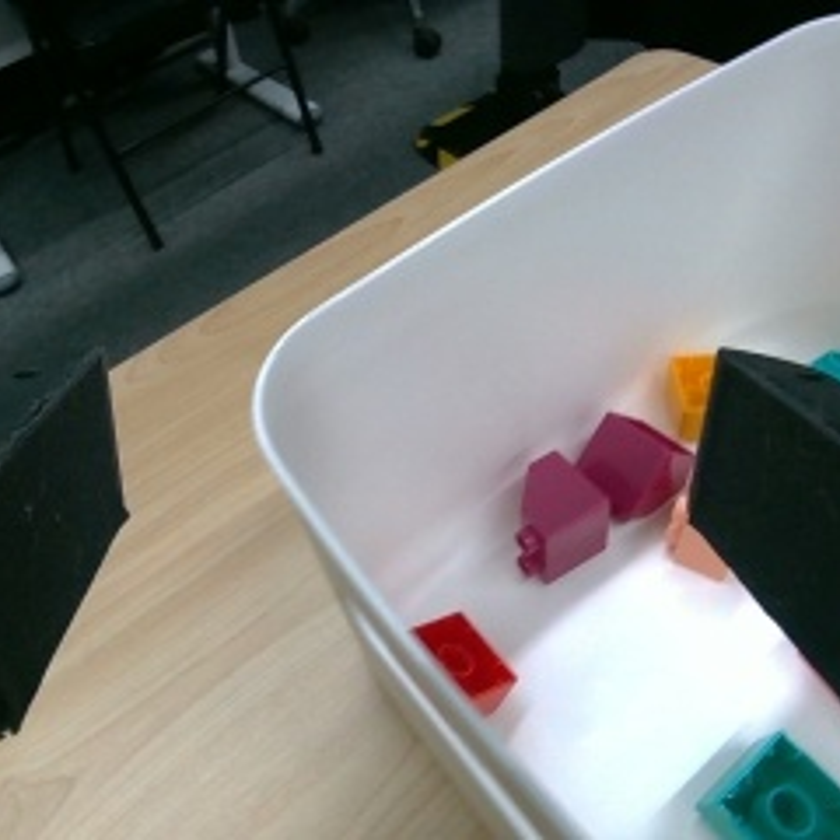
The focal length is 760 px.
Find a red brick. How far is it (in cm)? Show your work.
Position in the image: (467, 663)
Endpoints: (435, 619), (503, 700)
Apparent span = √((503 - 435)² + (700 - 619)²) = 106 px
Real span ≈ 3.5 cm
Distance from the camera = focal length × real span / apparent span = 760 × 3.5 / 106 = 25.1 cm
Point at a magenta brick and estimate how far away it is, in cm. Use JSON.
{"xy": [565, 516], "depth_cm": 27.3}
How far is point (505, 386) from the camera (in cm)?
27.0
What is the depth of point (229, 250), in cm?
158.3
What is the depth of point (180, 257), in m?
1.59
